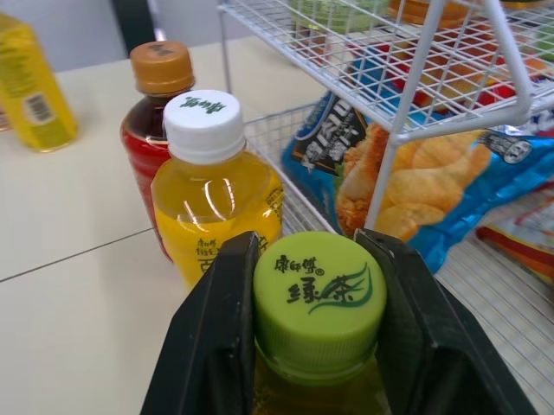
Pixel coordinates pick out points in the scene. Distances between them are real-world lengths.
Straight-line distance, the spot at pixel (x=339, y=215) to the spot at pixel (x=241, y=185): 0.12 meters.
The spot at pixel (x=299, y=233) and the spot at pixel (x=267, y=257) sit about 0.01 meters from each other.
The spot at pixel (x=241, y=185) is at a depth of 0.14 meters.
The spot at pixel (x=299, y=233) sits 0.09 meters from the camera.
